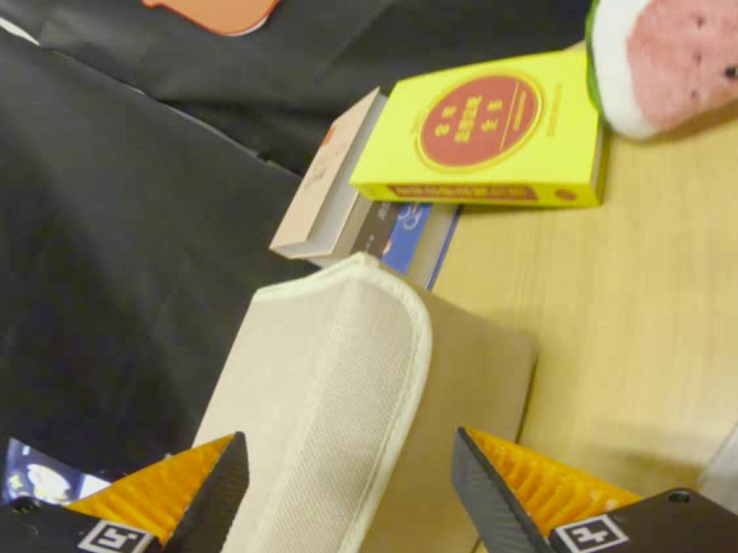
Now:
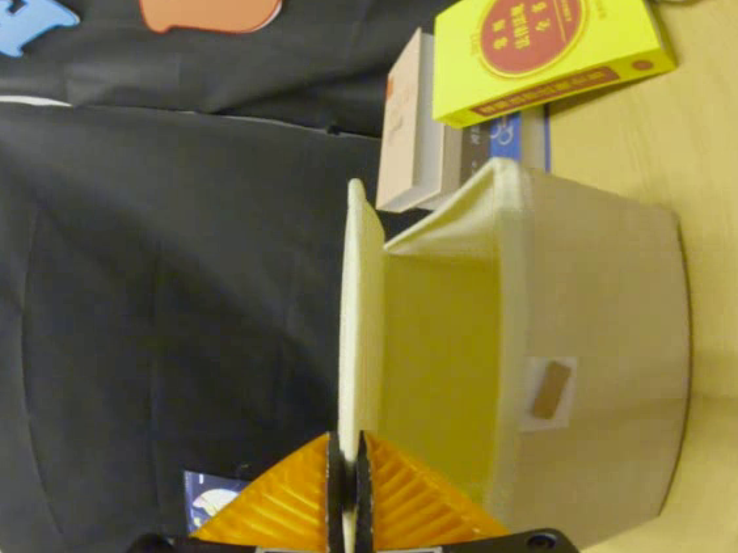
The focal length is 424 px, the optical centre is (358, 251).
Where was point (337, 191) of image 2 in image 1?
[246, 222]
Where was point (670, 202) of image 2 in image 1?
[537, 331]
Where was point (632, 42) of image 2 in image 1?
[563, 170]
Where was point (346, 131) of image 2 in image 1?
[275, 161]
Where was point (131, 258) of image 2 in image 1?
[27, 216]
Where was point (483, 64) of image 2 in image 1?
[416, 146]
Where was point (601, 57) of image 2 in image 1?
[527, 175]
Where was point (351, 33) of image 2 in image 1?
[316, 70]
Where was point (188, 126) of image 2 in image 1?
[131, 105]
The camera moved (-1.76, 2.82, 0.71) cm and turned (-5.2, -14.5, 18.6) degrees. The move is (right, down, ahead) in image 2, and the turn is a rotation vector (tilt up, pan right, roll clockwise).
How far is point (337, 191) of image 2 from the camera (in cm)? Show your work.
In image 1: (246, 222)
Lens distortion: too large to triangulate
Estimated depth ≈ 100.1 cm
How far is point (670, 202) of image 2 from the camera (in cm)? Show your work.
In image 1: (537, 331)
Lens distortion: too large to triangulate
Estimated depth ≈ 26.0 cm
